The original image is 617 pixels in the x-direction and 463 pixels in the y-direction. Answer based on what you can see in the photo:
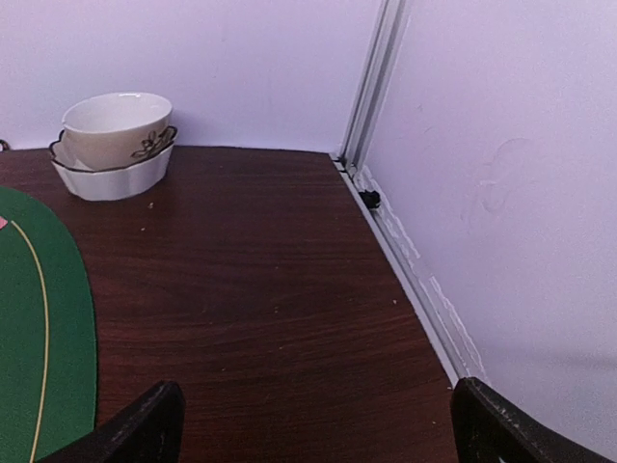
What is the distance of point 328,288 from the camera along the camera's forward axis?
10.14 inches

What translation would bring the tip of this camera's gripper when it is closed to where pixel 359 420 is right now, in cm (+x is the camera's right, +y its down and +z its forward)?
(2.6, 6.3, 8.4)

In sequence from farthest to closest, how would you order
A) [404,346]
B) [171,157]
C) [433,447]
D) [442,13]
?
[171,157]
[442,13]
[404,346]
[433,447]

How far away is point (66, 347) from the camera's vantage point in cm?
16.0

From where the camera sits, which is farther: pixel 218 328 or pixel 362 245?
pixel 362 245

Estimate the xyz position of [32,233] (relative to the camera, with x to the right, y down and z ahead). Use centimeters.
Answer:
(-25.3, 0.4, 21.9)

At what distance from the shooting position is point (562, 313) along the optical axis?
17.9 centimetres

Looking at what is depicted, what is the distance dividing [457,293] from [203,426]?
0.247 m

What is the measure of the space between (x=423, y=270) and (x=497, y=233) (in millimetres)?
107

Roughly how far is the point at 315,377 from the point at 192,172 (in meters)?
0.261

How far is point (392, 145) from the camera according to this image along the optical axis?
41.0 centimetres

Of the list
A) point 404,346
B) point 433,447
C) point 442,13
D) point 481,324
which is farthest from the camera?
point 442,13

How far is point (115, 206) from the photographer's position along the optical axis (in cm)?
27.6

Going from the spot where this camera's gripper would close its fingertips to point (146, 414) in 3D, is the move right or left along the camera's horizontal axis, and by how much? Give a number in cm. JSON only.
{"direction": "left", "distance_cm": 4.8}

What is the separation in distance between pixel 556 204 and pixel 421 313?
139 mm

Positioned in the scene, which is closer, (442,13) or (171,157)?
(442,13)

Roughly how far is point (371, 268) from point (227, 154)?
0.759 feet

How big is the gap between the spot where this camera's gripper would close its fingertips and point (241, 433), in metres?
0.097

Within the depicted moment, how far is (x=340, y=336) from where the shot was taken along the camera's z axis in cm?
22.5

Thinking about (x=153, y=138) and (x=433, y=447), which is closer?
(x=433, y=447)

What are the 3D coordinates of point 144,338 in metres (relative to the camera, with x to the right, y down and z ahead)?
(-0.111, 0.071, 0.187)

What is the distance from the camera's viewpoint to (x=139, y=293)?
0.212 meters

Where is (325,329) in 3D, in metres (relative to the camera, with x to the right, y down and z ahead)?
(0.009, 0.071, 0.226)

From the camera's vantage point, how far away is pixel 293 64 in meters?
0.391

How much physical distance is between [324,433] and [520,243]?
0.198m

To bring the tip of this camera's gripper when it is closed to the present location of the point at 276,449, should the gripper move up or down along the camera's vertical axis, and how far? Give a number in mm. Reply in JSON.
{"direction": "down", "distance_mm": 68}

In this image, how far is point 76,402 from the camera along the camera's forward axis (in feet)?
0.449
